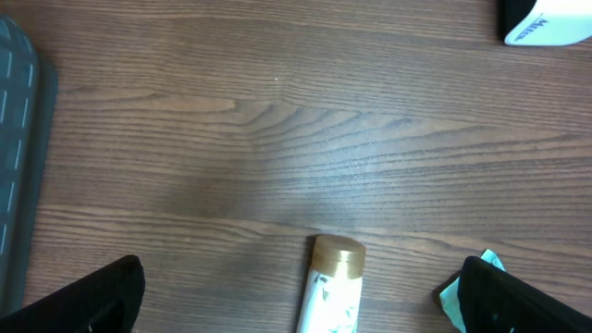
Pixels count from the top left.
Prompt: distance camera point (551,291)
Response: approximately 31.2cm

Prompt: distance camera point (28,164)
Response: approximately 28.0cm

Prompt: distance camera point (376,56)
Response: approximately 31.9cm

